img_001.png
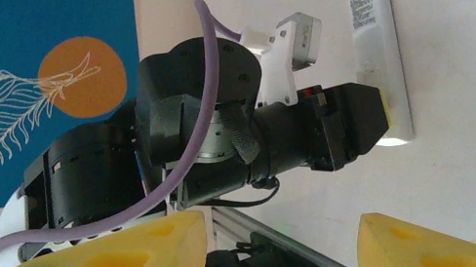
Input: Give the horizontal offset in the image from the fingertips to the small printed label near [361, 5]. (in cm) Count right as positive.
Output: 8.0
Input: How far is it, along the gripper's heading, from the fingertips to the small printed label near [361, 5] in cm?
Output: 31.7
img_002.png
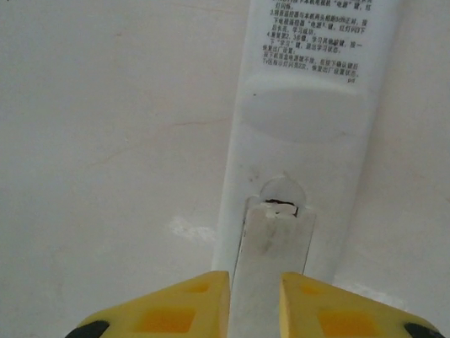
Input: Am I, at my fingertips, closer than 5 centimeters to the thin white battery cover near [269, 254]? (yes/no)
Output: Yes
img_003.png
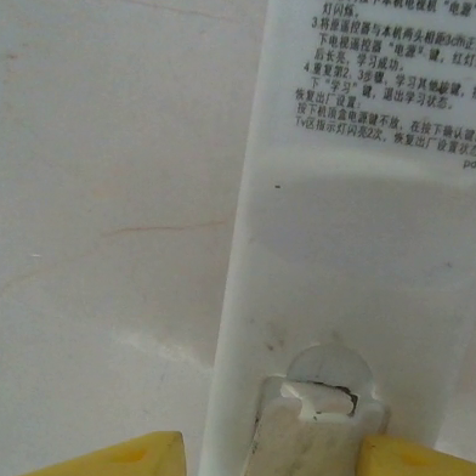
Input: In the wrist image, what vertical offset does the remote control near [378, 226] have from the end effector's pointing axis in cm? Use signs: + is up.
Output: 4.4
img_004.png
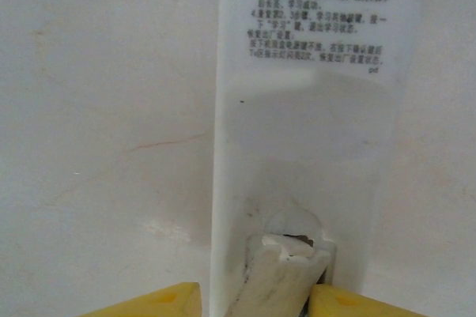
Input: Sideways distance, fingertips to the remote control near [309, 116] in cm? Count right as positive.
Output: 1.3
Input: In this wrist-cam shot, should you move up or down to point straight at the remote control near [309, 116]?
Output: up
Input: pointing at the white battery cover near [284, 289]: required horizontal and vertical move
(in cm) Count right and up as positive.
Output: 0.8, 0.8
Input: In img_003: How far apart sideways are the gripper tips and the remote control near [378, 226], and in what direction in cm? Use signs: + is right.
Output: 1.8
